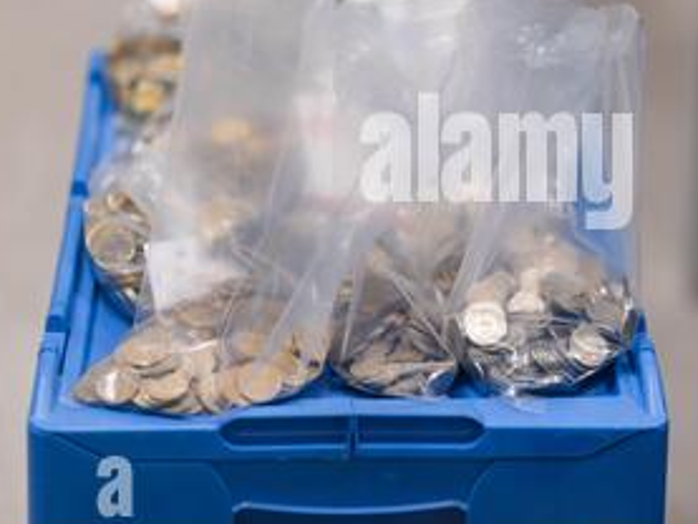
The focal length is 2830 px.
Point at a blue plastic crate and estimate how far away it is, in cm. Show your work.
Location: (331, 444)
Edges: (34, 404), (663, 489)
Size in pixels = sqrt((663 - 34)^2 + (489 - 404)^2) = 635 px
Physical size: about 37.8 cm
Distance from the camera = focal length * physical size / size in pixels = 2830 * 37.8 / 635 = 168.5 cm
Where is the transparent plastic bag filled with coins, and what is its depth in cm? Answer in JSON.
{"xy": [243, 124], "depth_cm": 184.2}
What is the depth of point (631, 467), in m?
1.681
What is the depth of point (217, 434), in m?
1.665
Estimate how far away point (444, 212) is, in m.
1.789
